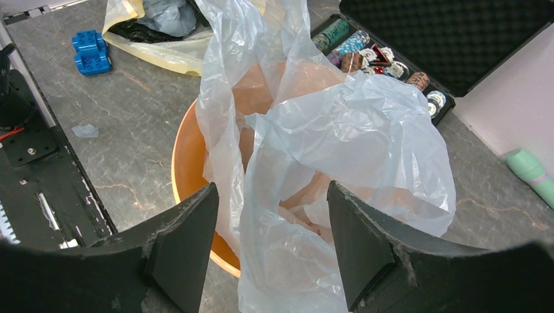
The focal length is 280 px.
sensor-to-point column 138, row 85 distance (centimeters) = 56.0
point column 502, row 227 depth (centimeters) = 54.4
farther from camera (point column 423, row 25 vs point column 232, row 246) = point column 423, row 25
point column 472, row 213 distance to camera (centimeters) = 54.7
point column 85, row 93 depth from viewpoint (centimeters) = 53.7
